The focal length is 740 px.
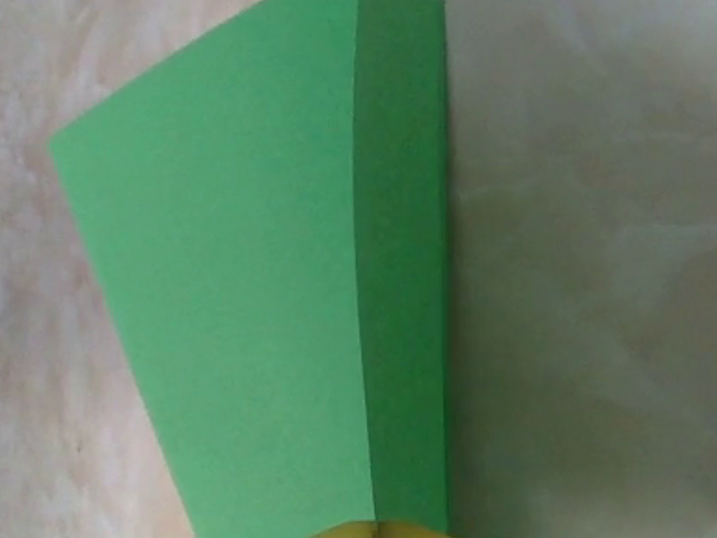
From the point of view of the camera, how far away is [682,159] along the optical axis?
107 mm

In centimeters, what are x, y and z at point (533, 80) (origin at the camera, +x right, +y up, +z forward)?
(3.1, 3.3, 12.9)

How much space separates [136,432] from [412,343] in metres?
0.155

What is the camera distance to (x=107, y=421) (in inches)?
10.68

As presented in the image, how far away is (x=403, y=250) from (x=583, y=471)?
1.87 inches

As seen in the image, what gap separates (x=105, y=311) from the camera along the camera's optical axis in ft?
0.898

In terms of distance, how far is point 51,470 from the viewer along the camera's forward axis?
0.317 m

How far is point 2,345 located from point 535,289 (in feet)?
1.099

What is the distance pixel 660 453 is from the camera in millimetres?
108

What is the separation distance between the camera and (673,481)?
4.18 inches

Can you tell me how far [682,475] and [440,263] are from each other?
0.056 m

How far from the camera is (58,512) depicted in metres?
0.309

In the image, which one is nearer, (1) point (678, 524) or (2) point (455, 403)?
(1) point (678, 524)

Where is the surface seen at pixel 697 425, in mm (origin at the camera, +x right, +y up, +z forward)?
(49, -23, 104)

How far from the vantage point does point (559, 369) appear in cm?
12.2
